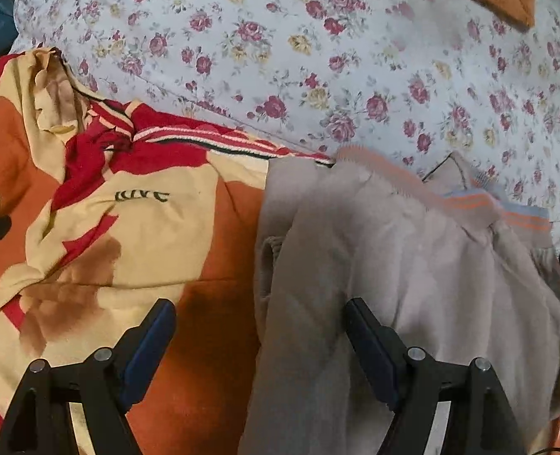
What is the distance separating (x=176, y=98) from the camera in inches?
9.90

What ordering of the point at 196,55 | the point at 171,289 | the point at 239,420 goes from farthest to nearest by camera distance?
the point at 196,55 → the point at 171,289 → the point at 239,420

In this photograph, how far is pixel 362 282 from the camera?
0.119 metres

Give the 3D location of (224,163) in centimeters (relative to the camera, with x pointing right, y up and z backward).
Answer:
(-5.4, 6.3, -24.2)

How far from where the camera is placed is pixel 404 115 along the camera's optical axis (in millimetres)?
236

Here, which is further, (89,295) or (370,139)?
(370,139)

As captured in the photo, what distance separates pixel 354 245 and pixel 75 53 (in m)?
0.426

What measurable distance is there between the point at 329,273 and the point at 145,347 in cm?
8.6

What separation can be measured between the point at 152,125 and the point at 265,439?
30.8 cm

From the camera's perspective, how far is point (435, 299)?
0.119 m

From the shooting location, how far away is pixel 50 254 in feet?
0.448

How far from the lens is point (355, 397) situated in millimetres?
90

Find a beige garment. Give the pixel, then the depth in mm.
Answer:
[417, 276], 125 mm

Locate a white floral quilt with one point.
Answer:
(355,57)

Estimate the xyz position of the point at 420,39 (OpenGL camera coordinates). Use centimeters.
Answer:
(16.8, 21.6, -20.3)

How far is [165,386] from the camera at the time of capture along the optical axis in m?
0.114

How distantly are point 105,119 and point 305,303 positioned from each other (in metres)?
0.304

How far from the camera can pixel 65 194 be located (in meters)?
0.184
